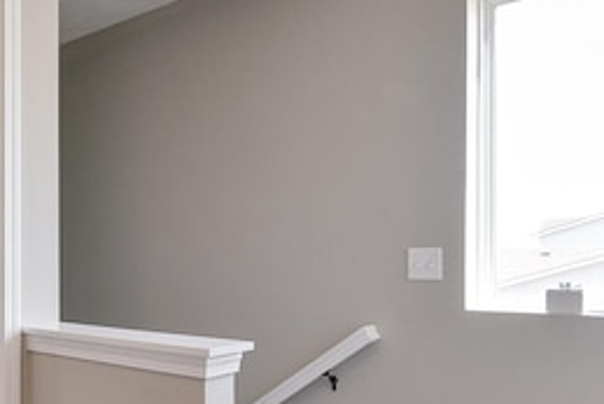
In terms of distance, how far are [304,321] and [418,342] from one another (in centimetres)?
51

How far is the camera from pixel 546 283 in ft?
8.10

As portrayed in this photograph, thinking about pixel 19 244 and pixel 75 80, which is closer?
pixel 19 244

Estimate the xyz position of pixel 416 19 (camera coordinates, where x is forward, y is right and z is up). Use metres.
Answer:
(2.68, 0.39, 0.68)

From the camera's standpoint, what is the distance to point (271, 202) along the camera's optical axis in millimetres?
3000

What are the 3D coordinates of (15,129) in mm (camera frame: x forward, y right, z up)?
(1856, -885, 229)

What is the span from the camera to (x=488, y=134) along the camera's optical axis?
259 cm

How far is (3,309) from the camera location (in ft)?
5.87

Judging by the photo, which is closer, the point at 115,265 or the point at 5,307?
the point at 5,307

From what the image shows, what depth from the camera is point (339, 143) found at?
2815mm

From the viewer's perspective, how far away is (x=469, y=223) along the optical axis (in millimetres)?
2539

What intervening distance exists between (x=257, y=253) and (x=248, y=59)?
35.9 inches

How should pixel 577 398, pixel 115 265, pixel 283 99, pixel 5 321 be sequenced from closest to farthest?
pixel 5 321
pixel 577 398
pixel 283 99
pixel 115 265

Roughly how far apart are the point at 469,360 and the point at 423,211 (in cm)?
57

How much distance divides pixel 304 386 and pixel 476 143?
3.86ft

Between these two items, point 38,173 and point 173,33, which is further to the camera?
point 173,33

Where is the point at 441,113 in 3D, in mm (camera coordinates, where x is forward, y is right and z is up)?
(2602, 474, 315)

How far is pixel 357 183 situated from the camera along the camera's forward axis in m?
2.76

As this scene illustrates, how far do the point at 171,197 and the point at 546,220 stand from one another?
176 cm

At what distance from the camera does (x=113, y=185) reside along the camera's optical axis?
3.70m

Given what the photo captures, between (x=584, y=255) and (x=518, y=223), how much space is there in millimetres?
230

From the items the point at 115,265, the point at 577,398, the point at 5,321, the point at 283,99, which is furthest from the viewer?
the point at 115,265

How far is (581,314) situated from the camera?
232 centimetres
